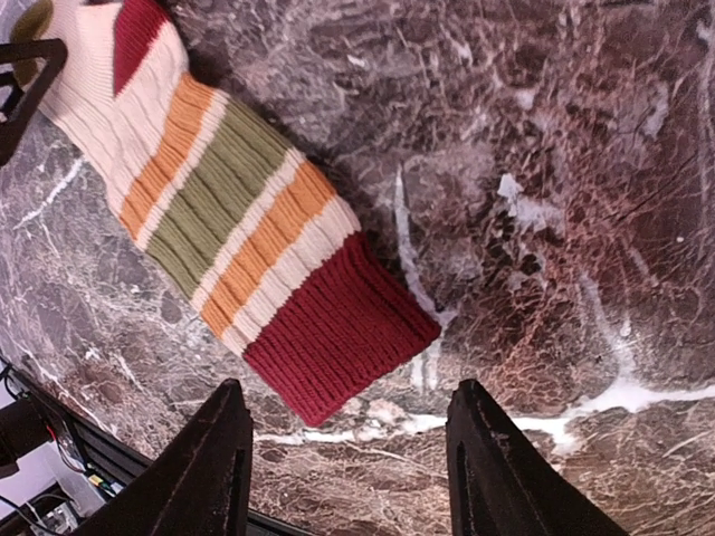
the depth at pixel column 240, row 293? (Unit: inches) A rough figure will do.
approximately 5 in
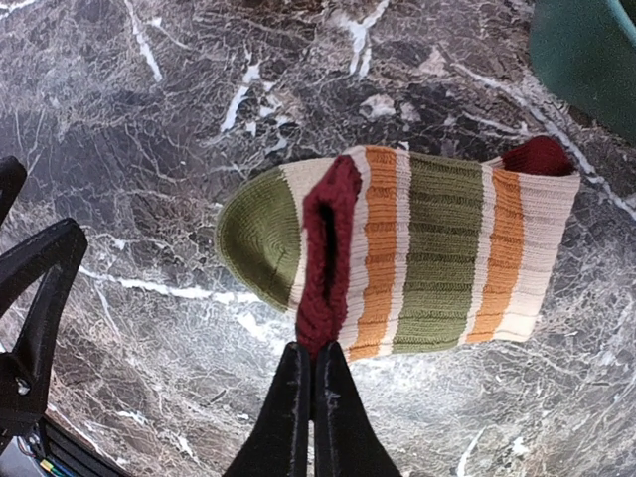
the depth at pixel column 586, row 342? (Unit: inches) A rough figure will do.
approximately 6 in
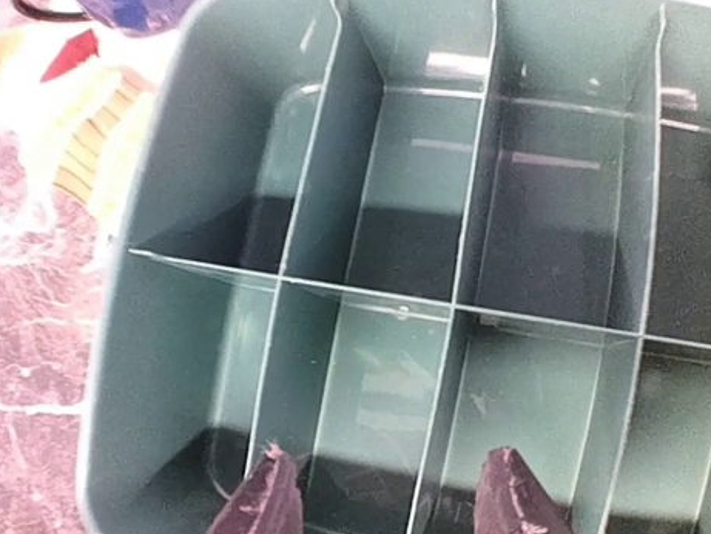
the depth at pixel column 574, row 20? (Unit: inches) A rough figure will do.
approximately 7 in
